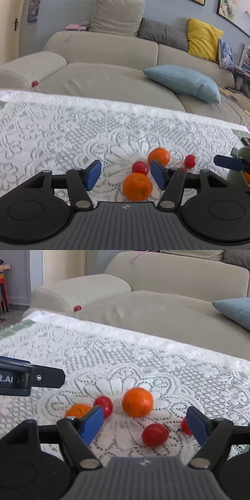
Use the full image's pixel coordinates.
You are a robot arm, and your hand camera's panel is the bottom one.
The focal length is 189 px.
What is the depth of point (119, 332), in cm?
52.4
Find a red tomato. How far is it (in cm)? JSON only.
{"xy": [155, 435], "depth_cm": 21.5}
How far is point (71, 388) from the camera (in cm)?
30.5
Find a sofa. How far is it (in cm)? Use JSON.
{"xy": [173, 313], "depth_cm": 68.6}
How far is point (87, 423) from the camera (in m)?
0.101
